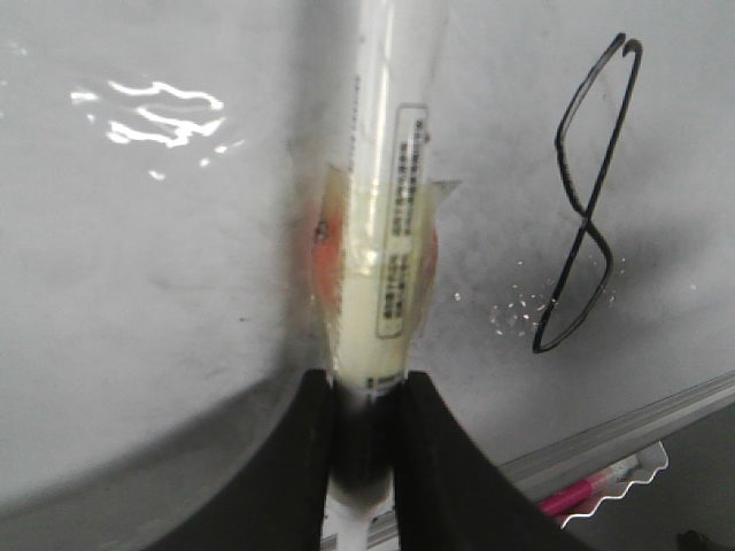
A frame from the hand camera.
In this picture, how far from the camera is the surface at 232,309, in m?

0.119m

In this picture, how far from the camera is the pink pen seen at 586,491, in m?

0.437m

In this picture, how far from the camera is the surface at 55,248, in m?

0.096m

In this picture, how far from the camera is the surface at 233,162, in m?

0.109m

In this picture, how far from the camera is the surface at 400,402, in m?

0.104m

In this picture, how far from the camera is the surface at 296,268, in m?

0.125m

